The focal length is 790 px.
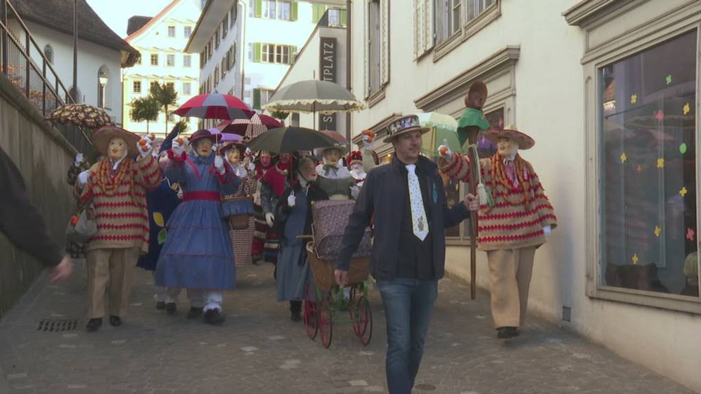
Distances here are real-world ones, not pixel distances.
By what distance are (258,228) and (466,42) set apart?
166 inches

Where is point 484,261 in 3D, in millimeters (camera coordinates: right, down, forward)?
(1778, 860, 10562)

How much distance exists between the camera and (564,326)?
26.2 feet

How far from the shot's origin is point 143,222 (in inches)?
316

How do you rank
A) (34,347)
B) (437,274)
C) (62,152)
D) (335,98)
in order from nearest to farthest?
(437,274) → (34,347) → (335,98) → (62,152)

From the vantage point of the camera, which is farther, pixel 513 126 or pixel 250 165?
pixel 250 165

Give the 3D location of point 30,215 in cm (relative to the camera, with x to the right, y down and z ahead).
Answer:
(-121, 7, 301)

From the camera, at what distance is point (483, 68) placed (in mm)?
10266

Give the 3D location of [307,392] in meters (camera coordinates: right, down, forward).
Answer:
(-0.30, 1.40, 5.66)

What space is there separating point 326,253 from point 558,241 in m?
2.72

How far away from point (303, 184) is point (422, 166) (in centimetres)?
341

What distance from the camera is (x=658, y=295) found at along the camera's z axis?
641 centimetres

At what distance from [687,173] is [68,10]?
32839mm

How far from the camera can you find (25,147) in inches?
397

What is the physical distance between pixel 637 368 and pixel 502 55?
173 inches

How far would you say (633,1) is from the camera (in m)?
6.79

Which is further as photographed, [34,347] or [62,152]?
[62,152]

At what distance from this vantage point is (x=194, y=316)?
848 centimetres

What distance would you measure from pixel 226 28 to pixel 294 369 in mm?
41464

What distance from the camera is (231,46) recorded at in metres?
43.5

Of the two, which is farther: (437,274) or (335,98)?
(335,98)

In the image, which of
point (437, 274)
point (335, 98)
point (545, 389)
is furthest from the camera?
point (335, 98)

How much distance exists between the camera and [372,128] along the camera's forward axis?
16.8 metres
